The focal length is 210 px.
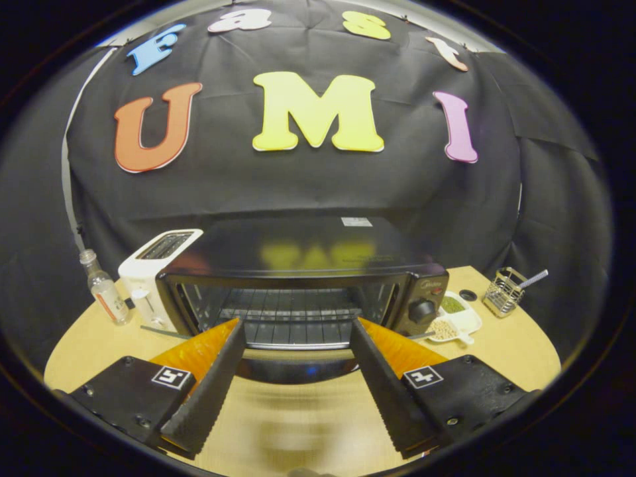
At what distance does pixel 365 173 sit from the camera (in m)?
0.537

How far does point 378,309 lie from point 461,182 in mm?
598

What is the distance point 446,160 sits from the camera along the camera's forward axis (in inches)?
21.22

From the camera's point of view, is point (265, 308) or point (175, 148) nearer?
point (265, 308)

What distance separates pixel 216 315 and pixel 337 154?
499 millimetres

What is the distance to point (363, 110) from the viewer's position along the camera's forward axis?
1.575 feet

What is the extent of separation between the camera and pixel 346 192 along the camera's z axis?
0.543 m

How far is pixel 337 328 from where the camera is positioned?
0.308m

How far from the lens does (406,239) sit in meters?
0.296

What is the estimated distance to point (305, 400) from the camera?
0.207 m

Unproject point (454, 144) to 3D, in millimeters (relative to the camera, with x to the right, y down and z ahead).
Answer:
(448, -344, 514)

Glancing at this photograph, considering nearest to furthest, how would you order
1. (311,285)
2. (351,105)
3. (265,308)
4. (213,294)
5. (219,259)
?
(311,285) → (219,259) → (213,294) → (265,308) → (351,105)

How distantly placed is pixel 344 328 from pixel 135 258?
384mm

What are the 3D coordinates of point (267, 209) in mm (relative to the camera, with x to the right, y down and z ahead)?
(-127, -86, 523)

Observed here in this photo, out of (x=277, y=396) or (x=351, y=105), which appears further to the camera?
(x=351, y=105)

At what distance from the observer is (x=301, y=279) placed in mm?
199

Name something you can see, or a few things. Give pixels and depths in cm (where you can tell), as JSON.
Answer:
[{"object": "toaster oven", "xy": [301, 285], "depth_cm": 20.1}, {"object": "white sectioned dish", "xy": [456, 321], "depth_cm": 33.3}, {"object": "small clear bottle", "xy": [103, 288]}, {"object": "wooden table", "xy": [89, 341]}, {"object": "wire rack", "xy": [294, 321]}, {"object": "white toaster", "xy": [148, 278], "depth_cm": 23.9}]

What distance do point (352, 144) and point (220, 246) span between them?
44.9 cm
